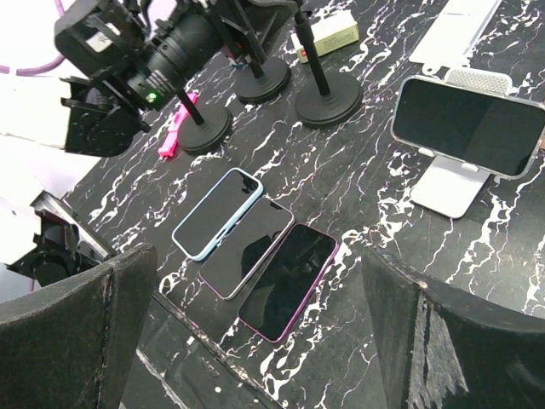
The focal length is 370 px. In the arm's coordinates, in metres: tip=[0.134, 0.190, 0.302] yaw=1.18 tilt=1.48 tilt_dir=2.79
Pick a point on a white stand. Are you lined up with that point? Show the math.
White stand: pixel (447, 187)
Spot straight below the gripper: (378, 375)
Gap right in the image ≈ 0.115 m
Gap up in the image ≈ 0.198 m
Image right, in the arm's axes = (cos(yaw), sin(yaw)) = (cos(1.18), sin(1.18)) = (0.381, 0.925)
Image up, in the arm's axes = (-sin(yaw), cos(yaw)) = (-0.925, 0.381)
Move = gap right × image right + gap up × image up = 0.115 × (0.381, 0.925) + 0.198 × (-0.925, 0.381) = (-0.139, 0.182) m
Goal = tip + move = (0.134, 0.190) + (-0.139, 0.182) = (-0.005, 0.372) m
Length of the move = √((-0.139)² + 0.182²) = 0.229 m
Lined up (within 0.02 m)? 0.229 ≥ 0.02, so no
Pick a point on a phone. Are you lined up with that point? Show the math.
Phone: pixel (277, 298)
Spot straight below the gripper: (378, 375)
Gap right in the image ≈ -0.107 m
Gap up in the image ≈ 0.093 m
Image right, in the arm's axes = (cos(yaw), sin(yaw)) = (cos(1.18), sin(1.18)) = (0.381, 0.925)
Image up, in the arm's axes = (-sin(yaw), cos(yaw)) = (-0.925, 0.381)
Move = gap right × image right + gap up × image up = -0.107 × (0.381, 0.925) + 0.093 × (-0.925, 0.381) = (-0.127, -0.064) m
Goal = tip + move = (0.134, 0.190) + (-0.127, -0.064) = (0.007, 0.126) m
Length of the move = √((-0.127)² + (-0.064)²) = 0.142 m
Lined up (within 0.02 m)? 0.142 ≥ 0.02, so no
